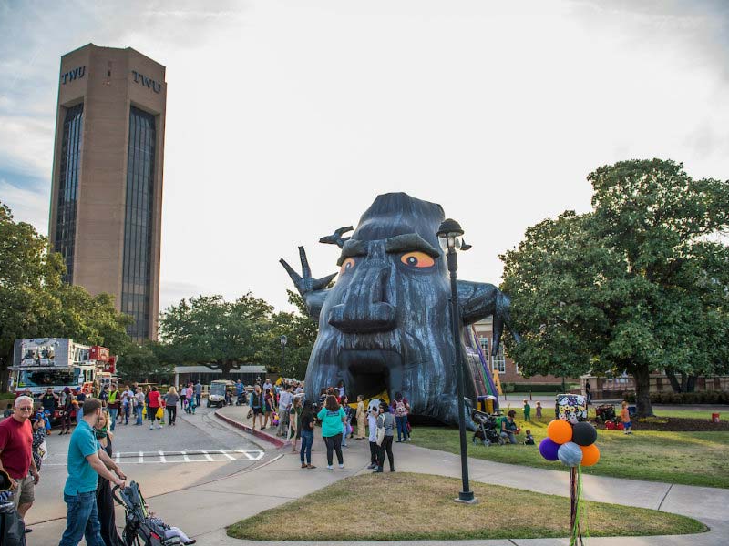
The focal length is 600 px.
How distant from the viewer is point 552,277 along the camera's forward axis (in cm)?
2329

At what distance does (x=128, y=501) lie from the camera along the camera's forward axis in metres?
6.06

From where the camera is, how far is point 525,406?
85.8 feet

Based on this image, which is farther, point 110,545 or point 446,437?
point 446,437

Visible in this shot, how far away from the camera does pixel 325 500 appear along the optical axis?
931 cm

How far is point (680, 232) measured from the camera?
915 inches

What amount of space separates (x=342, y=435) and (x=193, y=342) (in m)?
56.8

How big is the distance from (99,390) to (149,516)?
87.3 ft

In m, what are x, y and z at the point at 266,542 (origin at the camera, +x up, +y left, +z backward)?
(-3.24, 1.17, -7.19)

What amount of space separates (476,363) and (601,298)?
17.1 ft

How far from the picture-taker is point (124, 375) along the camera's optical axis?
67.9 m

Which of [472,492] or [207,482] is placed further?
[207,482]

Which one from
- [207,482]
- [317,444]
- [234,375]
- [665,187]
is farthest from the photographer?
[234,375]

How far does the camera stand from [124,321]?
65.6 m

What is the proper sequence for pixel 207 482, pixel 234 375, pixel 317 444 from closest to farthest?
pixel 207 482 → pixel 317 444 → pixel 234 375

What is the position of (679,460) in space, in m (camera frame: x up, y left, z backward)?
(-4.36, -7.33, -14.08)

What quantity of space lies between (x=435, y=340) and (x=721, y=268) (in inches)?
453

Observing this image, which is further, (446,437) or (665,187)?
(665,187)

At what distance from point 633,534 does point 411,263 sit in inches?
581

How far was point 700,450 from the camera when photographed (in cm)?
1574

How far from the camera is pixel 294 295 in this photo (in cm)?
4239

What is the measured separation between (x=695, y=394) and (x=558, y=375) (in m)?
17.8

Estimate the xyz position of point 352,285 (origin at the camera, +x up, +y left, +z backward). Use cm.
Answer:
(-43, 43, -2104)
